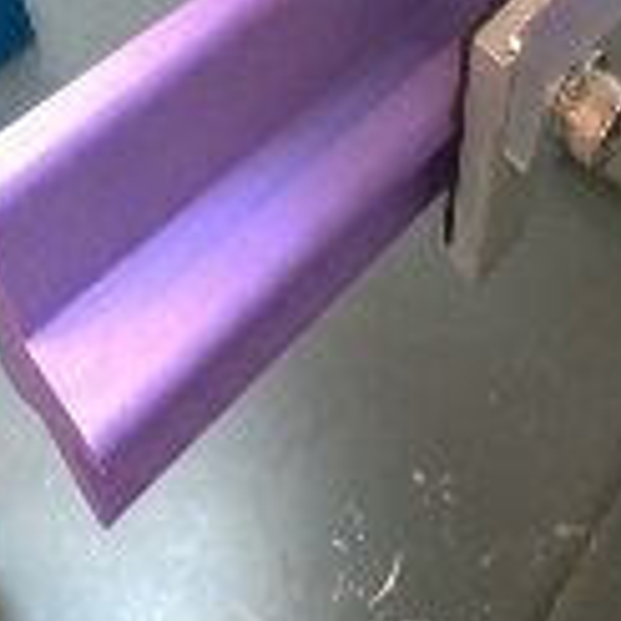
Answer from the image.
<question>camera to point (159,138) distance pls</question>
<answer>0.101 metres</answer>
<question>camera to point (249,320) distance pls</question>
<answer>0.100 metres</answer>
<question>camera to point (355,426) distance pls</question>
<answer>0.241 metres</answer>
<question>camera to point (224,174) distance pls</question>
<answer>0.109 metres</answer>
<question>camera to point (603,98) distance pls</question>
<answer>0.104 metres</answer>
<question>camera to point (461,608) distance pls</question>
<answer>0.214 metres</answer>
